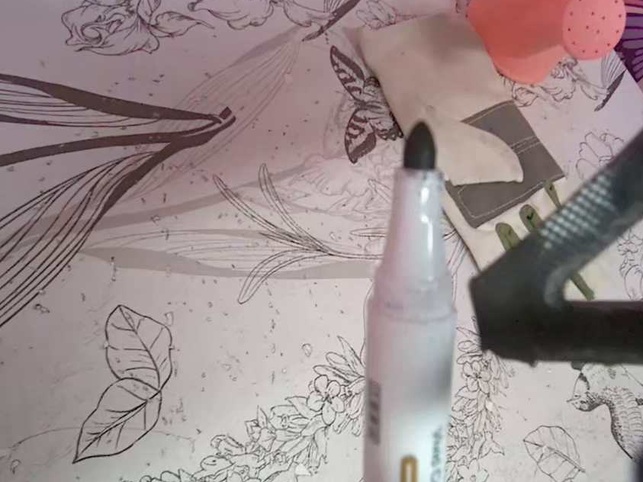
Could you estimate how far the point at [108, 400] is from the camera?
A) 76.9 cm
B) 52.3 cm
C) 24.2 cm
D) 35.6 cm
C)
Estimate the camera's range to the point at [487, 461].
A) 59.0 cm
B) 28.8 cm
B)
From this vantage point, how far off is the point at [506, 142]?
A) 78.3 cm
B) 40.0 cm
B)
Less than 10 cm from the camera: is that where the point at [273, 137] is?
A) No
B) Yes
A)
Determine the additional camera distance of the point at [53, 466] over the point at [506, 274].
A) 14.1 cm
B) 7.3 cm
A)
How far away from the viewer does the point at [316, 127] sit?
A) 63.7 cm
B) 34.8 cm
B)
